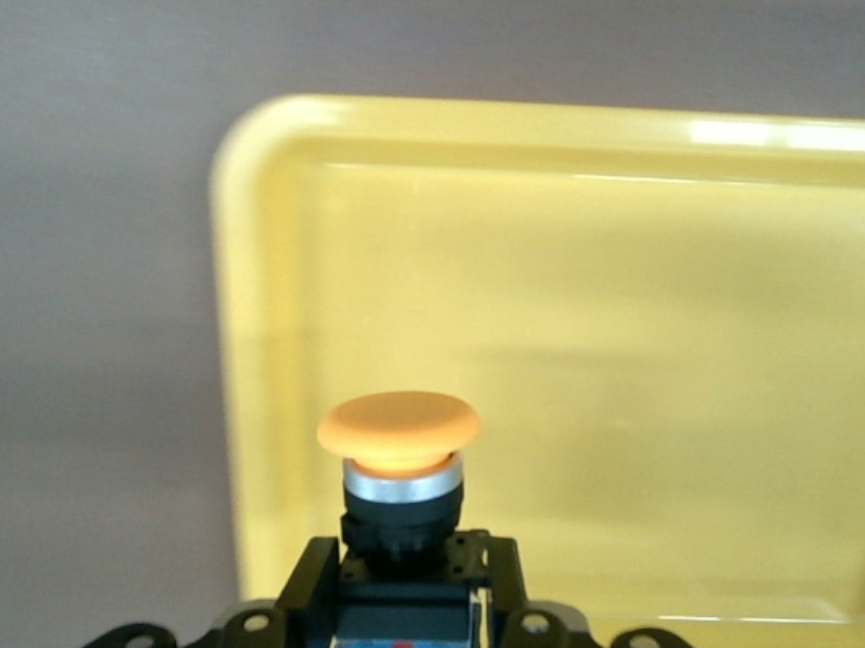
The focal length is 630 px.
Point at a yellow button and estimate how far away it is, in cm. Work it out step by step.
Pixel: (396, 433)
Opposite edges: (317, 434), (476, 434)
Span in the image = 476 - 317 = 159 px
Actual span ≈ 3.8 cm
Depth = focal length × actual span / span in the image = 630 × 3.8 / 159 = 15.1 cm
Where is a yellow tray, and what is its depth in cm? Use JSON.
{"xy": [699, 319], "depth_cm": 27.1}
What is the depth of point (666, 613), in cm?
31.7
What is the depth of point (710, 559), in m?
0.308
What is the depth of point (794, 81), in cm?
24.3
